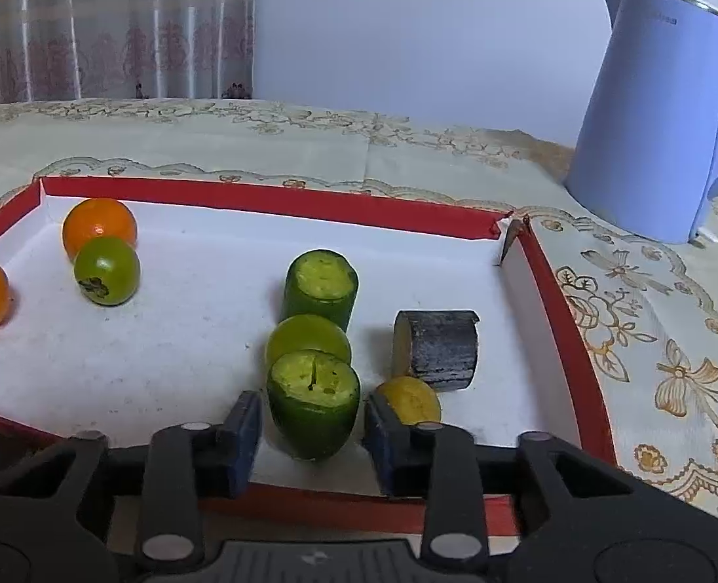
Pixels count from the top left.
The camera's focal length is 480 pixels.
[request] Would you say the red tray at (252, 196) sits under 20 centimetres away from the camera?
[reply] no
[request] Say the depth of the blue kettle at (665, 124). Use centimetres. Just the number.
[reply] 35.3
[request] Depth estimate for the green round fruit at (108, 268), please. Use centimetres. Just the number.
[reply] 21.2
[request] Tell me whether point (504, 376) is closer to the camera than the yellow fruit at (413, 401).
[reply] no
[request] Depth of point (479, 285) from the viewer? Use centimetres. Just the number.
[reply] 28.1
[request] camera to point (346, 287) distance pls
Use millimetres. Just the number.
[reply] 213
